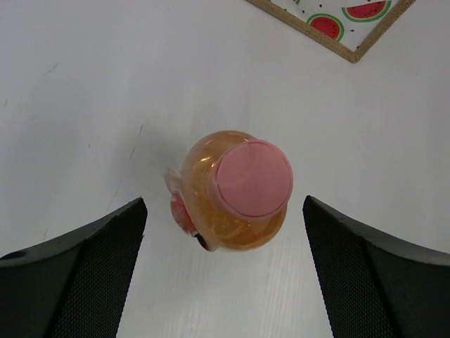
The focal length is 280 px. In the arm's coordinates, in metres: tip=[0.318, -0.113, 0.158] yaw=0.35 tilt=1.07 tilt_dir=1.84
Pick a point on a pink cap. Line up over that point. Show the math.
Pink cap: pixel (253, 179)
Spot straight below the gripper: (224, 203)
Gap right in the picture ≈ 0.003 m
Gap up in the picture ≈ 0.004 m
Picture right, in the arm's axes = (cos(yaw), sin(yaw)) = (cos(0.35), sin(0.35)) = (0.939, 0.343)
Picture up, in the arm's axes = (-sin(yaw), cos(yaw)) = (-0.343, 0.939)
Move = gap right × picture right + gap up × picture up = 0.003 × (0.939, 0.343) + 0.004 × (-0.343, 0.939) = (0.001, 0.005) m
Target = tip + move = (0.318, -0.113) + (0.001, 0.005) = (0.319, -0.108) m
Length of the move = √(0.001² + 0.005²) = 0.005 m
Lined up to begin with (within 0.02 m)? 0.005 < 0.02, so yes
